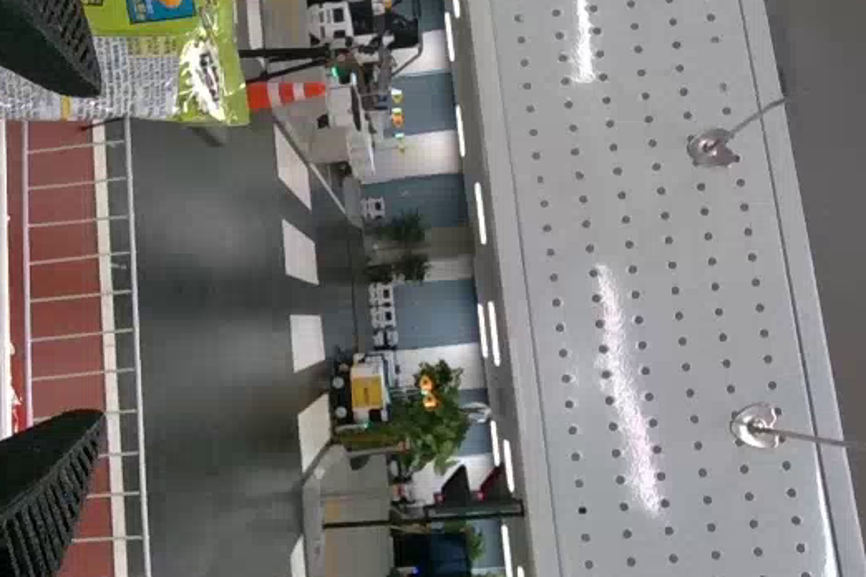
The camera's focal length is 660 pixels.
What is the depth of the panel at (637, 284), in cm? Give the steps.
True span ~ 19.7 cm
Edge pixels: (504, 308), (810, 254)
Span in the image = sqrt((810 - 504)**2 + (308 - 254)**2) = 311 px
Depth = focal length * true span / span in the image = 660 * 19.7 / 311 = 41.8 cm
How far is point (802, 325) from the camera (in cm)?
40.6
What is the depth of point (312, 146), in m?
6.53
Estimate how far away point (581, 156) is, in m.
0.43
